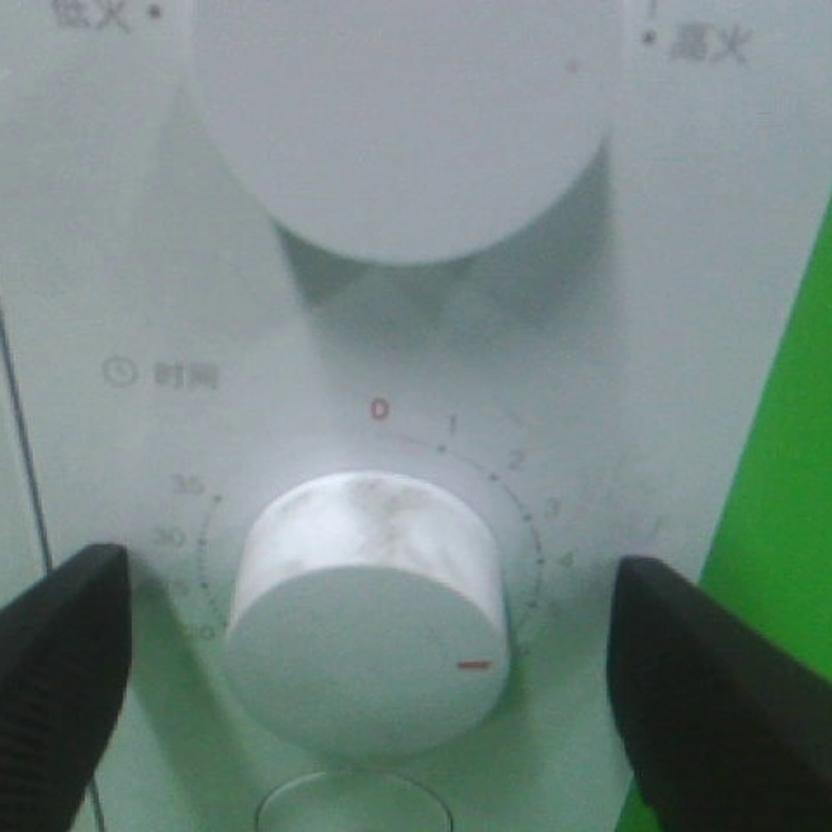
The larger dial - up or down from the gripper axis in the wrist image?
up

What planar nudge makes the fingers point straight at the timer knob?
left: 0.002 m / up: 0.008 m

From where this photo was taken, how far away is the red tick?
0.112 m

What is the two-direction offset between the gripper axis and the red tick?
right: 0.012 m / down: 0.002 m

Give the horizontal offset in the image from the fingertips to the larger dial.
right: 0.001 m

